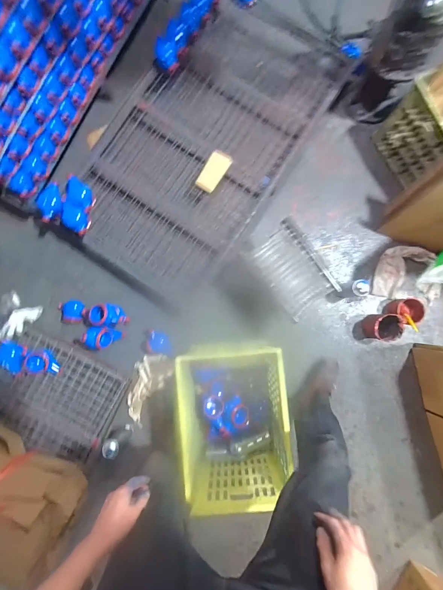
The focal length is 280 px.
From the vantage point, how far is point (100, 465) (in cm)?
108.0

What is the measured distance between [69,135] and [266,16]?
36.22 inches

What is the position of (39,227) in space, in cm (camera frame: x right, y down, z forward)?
(-80.2, -29.6, 121.4)

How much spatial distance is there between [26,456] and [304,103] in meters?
1.692

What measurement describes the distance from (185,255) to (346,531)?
953 millimetres

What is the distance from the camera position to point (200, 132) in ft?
3.630

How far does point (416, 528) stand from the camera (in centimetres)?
107.8

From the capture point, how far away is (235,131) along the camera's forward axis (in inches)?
44.52

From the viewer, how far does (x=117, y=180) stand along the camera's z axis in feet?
3.671

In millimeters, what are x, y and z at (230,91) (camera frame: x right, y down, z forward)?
(37, -808, 1093)

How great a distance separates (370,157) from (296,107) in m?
0.394

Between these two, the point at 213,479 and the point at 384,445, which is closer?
the point at 213,479

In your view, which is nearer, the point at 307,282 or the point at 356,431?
the point at 307,282

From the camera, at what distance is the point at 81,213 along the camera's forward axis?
1.047 m

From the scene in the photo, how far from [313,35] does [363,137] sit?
44.4 centimetres

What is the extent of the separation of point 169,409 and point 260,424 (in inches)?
16.64

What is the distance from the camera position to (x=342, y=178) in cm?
129.8

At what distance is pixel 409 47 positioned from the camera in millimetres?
851

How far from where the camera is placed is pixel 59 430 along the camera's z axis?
1.109 meters

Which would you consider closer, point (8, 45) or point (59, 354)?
point (8, 45)

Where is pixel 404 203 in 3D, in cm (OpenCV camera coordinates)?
(71.2, -35.9, 107.4)
